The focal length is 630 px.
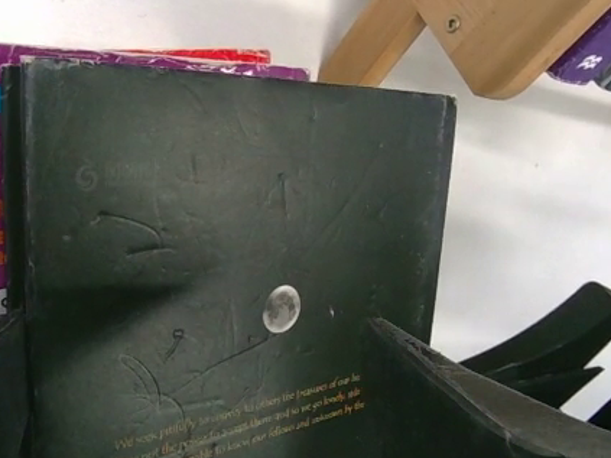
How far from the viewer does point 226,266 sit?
0.529 feet

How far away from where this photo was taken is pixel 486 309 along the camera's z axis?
44.8cm

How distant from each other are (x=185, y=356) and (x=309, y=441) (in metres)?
0.057

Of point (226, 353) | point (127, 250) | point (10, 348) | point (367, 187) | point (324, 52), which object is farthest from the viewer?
point (324, 52)

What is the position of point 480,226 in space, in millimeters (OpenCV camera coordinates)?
(112, -1, 429)

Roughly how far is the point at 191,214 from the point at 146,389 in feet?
0.148

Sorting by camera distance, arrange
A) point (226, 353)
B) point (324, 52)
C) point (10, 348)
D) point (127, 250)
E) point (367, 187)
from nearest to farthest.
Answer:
point (10, 348) < point (127, 250) < point (226, 353) < point (367, 187) < point (324, 52)

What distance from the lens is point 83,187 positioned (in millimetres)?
134

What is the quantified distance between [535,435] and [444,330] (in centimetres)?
35.4

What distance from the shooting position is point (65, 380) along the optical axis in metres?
0.136

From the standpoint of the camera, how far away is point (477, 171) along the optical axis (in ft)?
1.368

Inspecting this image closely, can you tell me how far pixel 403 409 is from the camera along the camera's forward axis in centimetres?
11.5

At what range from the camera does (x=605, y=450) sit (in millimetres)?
76

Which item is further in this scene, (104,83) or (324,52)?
(324,52)

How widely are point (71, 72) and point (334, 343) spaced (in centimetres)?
11.0

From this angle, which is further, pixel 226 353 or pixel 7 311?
pixel 226 353

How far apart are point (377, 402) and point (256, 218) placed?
57 millimetres

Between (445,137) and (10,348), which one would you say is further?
(445,137)

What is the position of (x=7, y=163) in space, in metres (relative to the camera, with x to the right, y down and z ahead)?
(-0.063, -0.014, 0.127)

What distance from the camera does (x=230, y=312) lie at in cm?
16.5

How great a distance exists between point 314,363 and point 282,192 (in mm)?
54

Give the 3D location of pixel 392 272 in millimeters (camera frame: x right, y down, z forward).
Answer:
(27, 14, 204)

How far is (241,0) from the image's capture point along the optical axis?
0.982 feet
